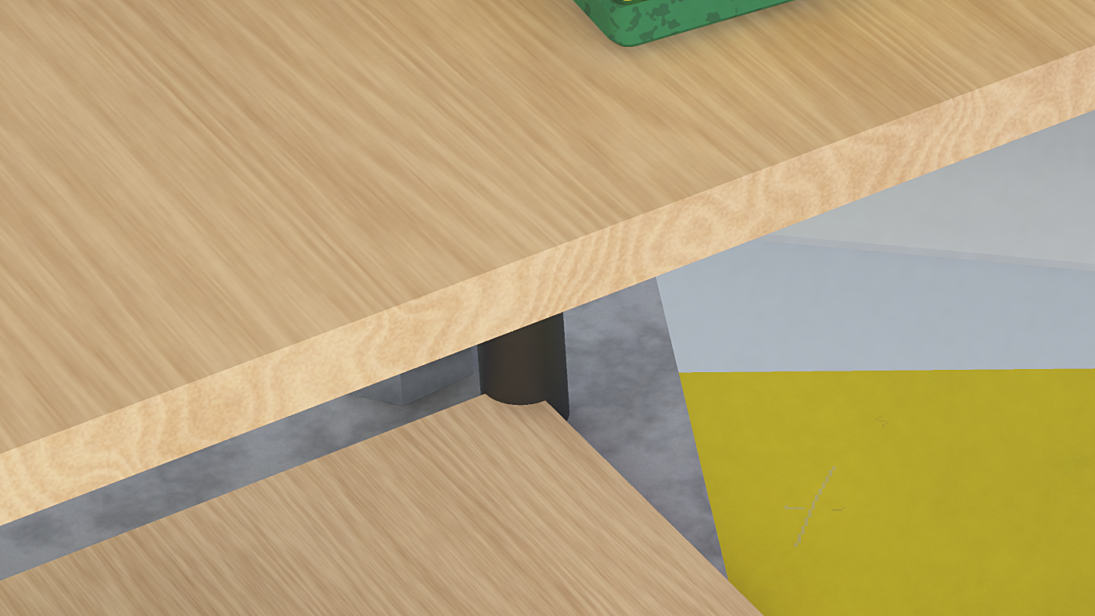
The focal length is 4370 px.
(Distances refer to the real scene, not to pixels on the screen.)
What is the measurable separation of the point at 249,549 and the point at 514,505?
5.5 centimetres

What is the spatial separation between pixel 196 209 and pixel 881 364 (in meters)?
2.049

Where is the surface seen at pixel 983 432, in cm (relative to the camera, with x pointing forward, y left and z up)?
(93.0, -9.3, -2.7)

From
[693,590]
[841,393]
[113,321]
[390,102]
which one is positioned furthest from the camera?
[841,393]

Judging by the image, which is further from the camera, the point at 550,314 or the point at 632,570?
the point at 632,570

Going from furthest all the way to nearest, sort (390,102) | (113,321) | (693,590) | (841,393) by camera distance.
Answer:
1. (841,393)
2. (693,590)
3. (390,102)
4. (113,321)

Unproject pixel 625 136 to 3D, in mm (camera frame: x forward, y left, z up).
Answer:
(519, -9, 20)

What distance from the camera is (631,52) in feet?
1.752

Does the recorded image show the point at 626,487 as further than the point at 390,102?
Yes

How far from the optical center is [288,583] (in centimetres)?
88.6

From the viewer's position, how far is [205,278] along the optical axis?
49.9 centimetres

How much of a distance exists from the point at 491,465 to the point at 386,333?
422mm

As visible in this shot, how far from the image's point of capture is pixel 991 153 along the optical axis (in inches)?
106.74

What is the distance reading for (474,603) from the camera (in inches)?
34.56

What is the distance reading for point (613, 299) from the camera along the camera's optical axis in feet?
3.208

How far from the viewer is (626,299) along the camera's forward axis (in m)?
0.977

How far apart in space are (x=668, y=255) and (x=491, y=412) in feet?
1.383

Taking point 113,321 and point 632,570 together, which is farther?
point 632,570

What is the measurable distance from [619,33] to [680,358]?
6.665 feet

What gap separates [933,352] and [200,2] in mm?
2023

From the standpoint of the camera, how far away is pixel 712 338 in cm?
257.7

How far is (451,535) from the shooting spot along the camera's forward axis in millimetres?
896

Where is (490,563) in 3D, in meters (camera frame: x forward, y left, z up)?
(0.888, 0.012, -0.052)
